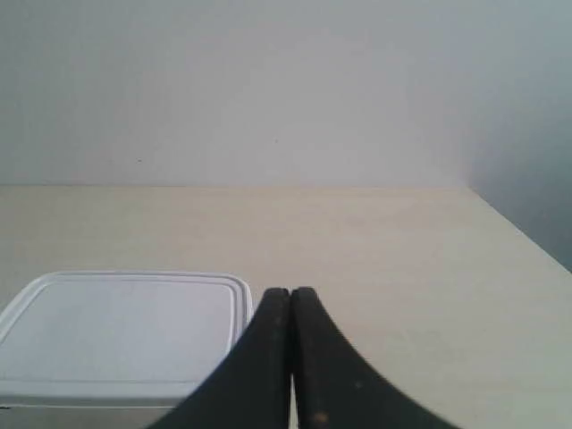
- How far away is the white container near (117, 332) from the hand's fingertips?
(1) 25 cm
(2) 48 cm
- 1
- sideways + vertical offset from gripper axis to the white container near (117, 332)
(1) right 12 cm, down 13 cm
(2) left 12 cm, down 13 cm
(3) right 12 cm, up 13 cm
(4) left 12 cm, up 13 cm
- 2
